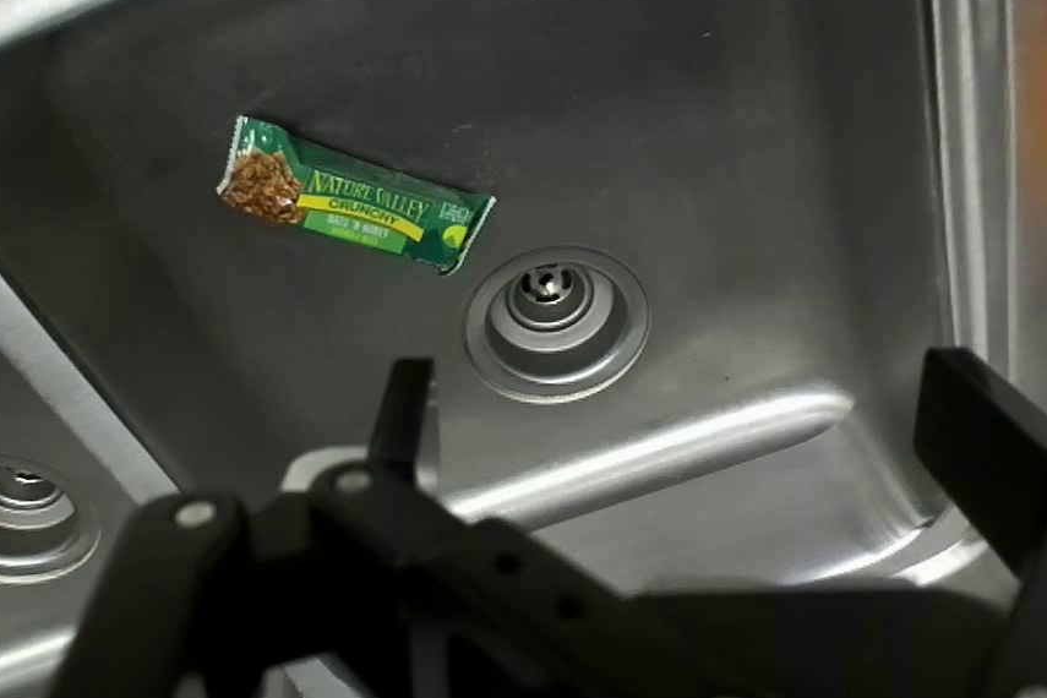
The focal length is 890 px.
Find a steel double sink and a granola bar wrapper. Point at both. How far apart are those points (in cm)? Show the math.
Steel double sink: at (28, 344), depth ~ 35.6 cm
Granola bar wrapper: at (355, 198), depth ~ 45.3 cm
Offset in the image plane ~ 13.2 cm
Depth offset = 45.3 - 35.6 = 9.7 cm
Straight-line distance = sqrt(offset in the image plane**2 + depth offset**2) = sqrt(13.2**2 + 9.7**2) = 16.4 cm
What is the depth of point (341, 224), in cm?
46.0
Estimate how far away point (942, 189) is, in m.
0.37
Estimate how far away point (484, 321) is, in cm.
54.3
